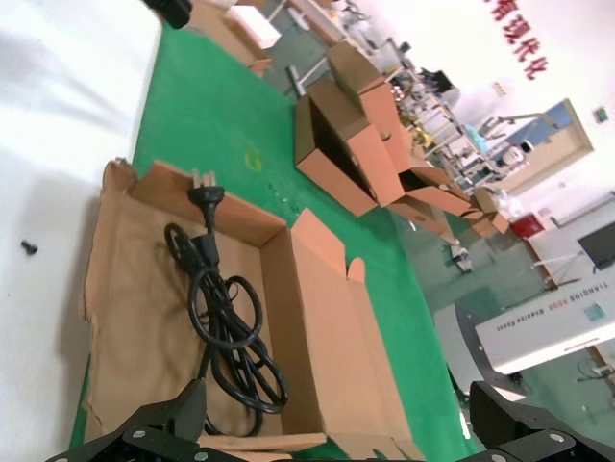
the spot at (441, 56) range from camera (feet): 16.0
camera-nearest of the spot at (277, 34) and the spot at (498, 37): spot at (277, 34)
3D distance between the spot at (540, 55) and the spot at (332, 329) (feet): 19.1
the spot at (498, 37)–the spot at (277, 34) distance (feet): 13.0
distance camera to the spot at (540, 55) (feet): 15.9
range to the spot at (332, 329) (feet): 1.5
the spot at (35, 350) distance from viewpoint (feet): 0.9
depth reading for the spot at (5, 381) (feet): 0.8
